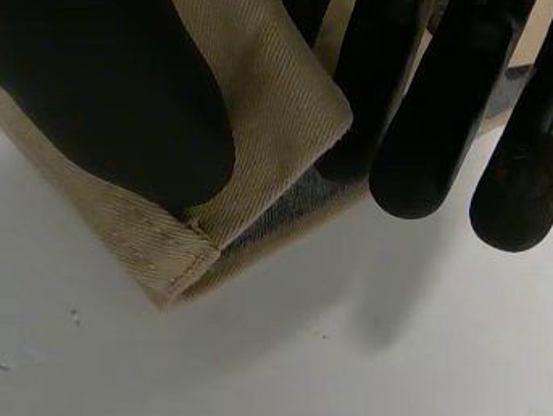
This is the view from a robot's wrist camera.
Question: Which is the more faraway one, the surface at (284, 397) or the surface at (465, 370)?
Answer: It's the surface at (465, 370).

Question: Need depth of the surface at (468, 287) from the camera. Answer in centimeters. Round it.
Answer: It's 16 cm away.

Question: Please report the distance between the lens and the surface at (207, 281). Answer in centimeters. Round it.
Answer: Approximately 14 cm.

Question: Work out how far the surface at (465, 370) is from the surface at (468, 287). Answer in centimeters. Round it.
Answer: Around 2 cm, point to point.

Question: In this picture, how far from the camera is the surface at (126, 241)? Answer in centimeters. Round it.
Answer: Approximately 13 cm.

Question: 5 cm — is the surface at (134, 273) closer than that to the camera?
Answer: no

